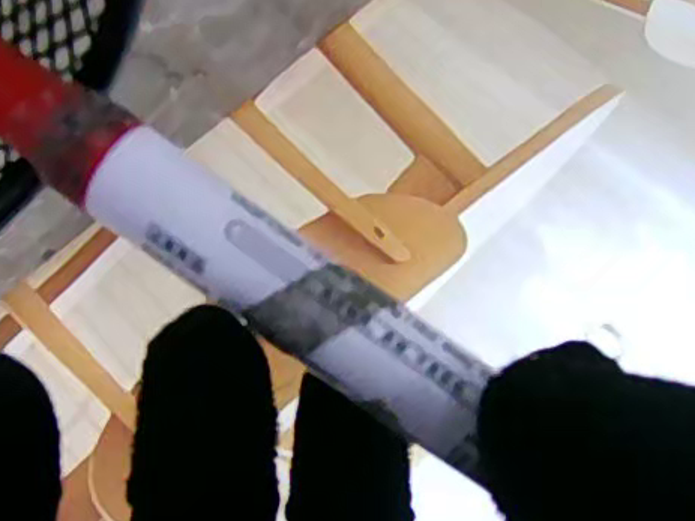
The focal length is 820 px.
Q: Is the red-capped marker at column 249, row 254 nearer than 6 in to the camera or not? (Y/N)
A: Y.
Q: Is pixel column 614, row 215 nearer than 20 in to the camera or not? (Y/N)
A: Y.
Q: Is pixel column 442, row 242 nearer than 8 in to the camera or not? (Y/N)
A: N.
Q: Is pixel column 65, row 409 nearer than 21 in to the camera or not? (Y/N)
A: Y.
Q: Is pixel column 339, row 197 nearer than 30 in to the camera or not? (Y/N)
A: Y.
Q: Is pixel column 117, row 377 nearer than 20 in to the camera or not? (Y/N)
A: Y.
